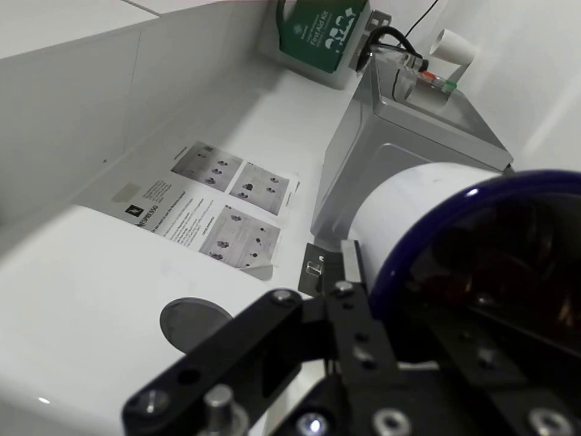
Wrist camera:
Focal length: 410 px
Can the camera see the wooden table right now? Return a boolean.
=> false
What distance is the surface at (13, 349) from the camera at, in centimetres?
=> 33.3
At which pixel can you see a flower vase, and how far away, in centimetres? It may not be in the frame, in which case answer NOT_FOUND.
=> NOT_FOUND
